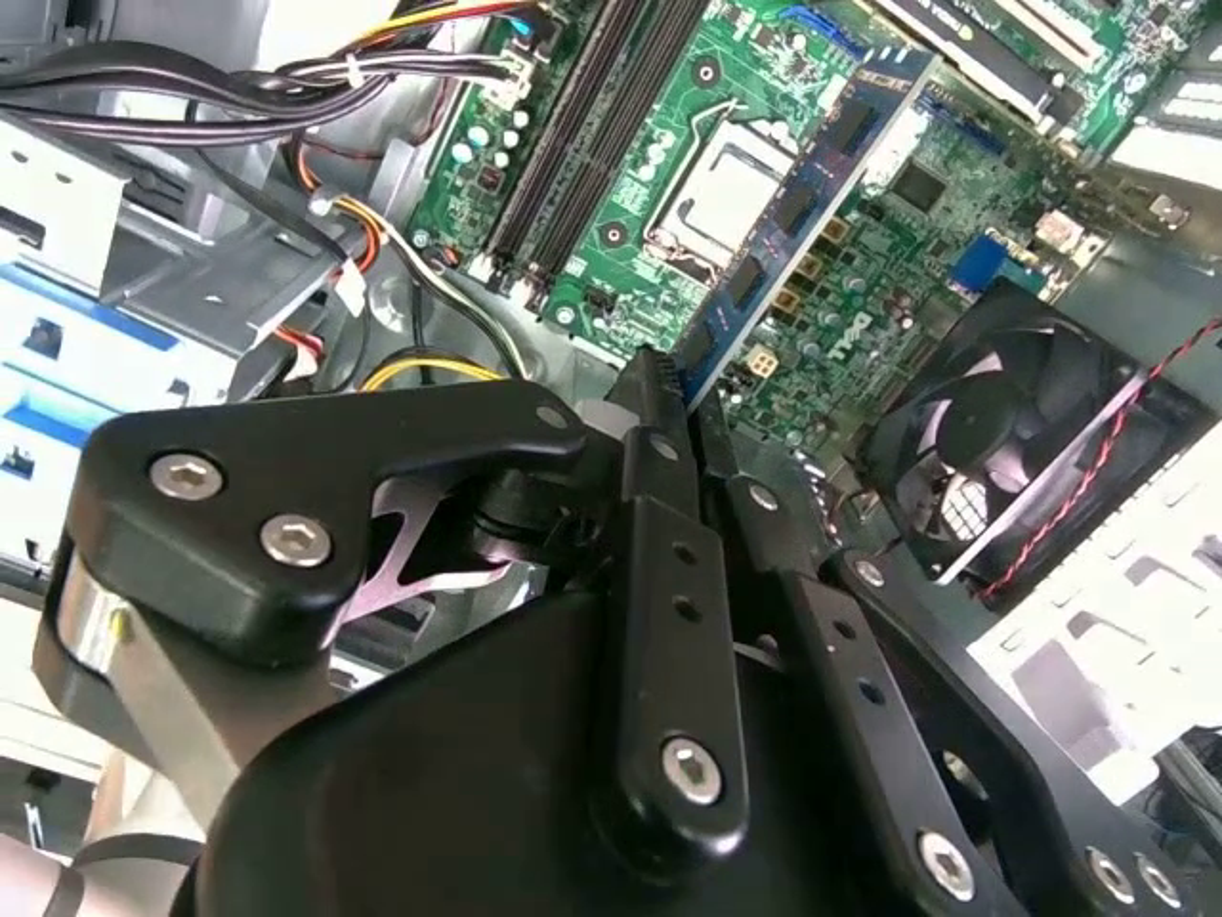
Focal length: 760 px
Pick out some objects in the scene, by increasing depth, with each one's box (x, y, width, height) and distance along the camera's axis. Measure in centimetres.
black cable bundle: [0, 42, 506, 105], 25.4 cm
black cooling fan: [853, 281, 359, 330], 26.2 cm
black memory slot: [485, 0, 164, 260], 29.0 cm
black memory slot: [531, 0, 177, 281], 29.3 cm
blue connector: [918, 92, 88, 65], 30.2 cm
green motherboard: [409, 0, 798, 468], 32.3 cm
yellow wire: [361, 357, 143, 37], 33.7 cm

